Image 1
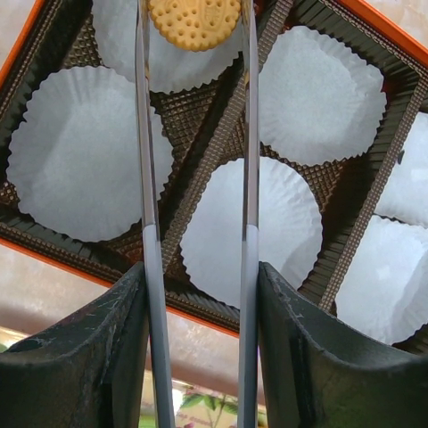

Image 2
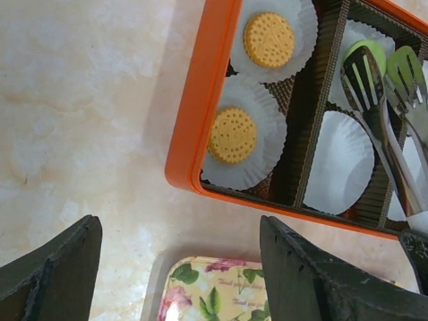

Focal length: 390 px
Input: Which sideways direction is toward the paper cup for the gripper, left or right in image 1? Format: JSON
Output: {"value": "left"}
